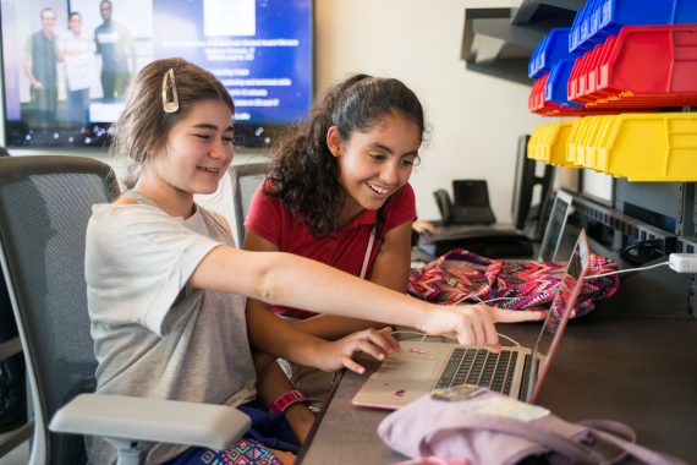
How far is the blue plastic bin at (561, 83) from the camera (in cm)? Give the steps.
Edges: (564, 58), (564, 107)
Real size ≈ 10.0 cm
Size in pixels = 107 - 58 = 49 px
Focal length ≈ 780 px
Distance = focal length * real size / size in pixels = 780 * 10.0 / 49 = 159.2 cm
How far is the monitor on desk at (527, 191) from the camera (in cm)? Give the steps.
Edges: (529, 135), (520, 230)
Real size ≈ 34.2 cm
Size in pixels = sqrt((529 - 520)^2 + (230 - 135)^2) = 95 px
Distance = focal length * real size / size in pixels = 780 * 34.2 / 95 = 280.8 cm
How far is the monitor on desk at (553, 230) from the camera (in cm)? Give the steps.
Edges: (566, 192), (546, 261)
Real size ≈ 19.2 cm
Size in pixels = sqrt((566 - 546)^2 + (261 - 192)^2) = 72 px
Distance = focal length * real size / size in pixels = 780 * 19.2 / 72 = 208.0 cm
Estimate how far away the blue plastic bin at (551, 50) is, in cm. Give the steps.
Edges: (569, 29), (529, 78)
Real size ≈ 13.8 cm
Size in pixels = sqrt((569 - 529)^2 + (78 - 29)^2) = 63 px
Distance = focal length * real size / size in pixels = 780 * 13.8 / 63 = 170.9 cm
